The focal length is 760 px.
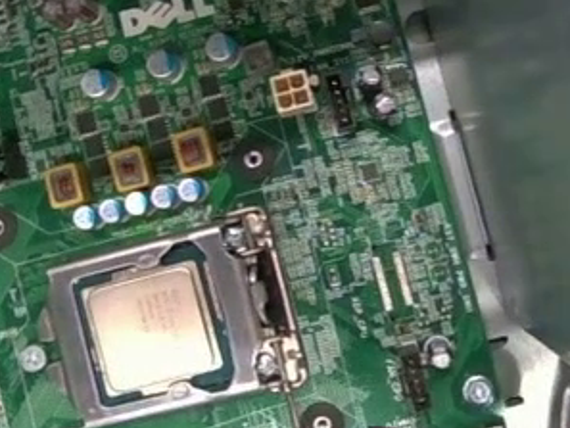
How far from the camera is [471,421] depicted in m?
0.210

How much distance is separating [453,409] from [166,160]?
104 millimetres

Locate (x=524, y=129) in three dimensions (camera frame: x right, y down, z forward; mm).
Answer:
(47, -17, 147)

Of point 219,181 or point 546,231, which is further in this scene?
point 219,181

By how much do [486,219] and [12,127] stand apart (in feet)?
0.449

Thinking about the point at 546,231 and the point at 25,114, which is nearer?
the point at 546,231

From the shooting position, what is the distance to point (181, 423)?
21.5 centimetres

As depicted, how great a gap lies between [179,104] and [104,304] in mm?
58

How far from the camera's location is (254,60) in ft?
0.675

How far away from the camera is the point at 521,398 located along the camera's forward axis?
21.8cm

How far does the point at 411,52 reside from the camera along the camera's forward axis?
0.705 ft

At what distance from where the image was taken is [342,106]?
0.204 meters

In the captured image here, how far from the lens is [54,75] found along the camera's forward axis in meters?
0.215

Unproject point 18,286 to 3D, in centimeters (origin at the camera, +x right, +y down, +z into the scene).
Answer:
(-7.5, 2.0, 21.7)

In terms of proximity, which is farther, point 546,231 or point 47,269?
point 47,269

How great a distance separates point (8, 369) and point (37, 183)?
0.173 feet

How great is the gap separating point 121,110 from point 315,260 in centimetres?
6.9

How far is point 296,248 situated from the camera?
8.35 inches

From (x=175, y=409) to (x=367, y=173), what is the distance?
0.083 m

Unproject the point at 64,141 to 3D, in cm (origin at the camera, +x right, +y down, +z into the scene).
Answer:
(-6.2, -2.1, 21.5)

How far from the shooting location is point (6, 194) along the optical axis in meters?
0.217
